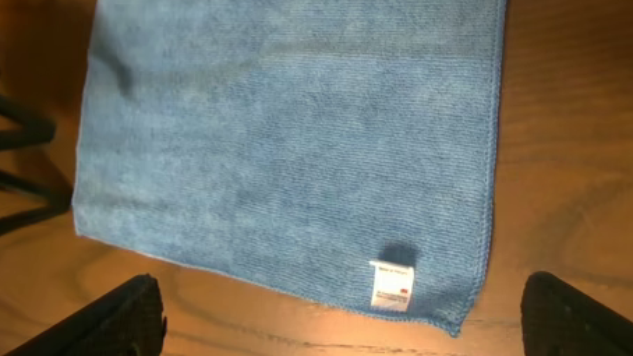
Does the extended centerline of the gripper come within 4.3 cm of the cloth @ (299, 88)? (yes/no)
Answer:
Yes
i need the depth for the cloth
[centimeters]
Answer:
~27.5 cm
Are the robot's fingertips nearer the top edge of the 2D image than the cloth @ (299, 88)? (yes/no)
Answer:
No
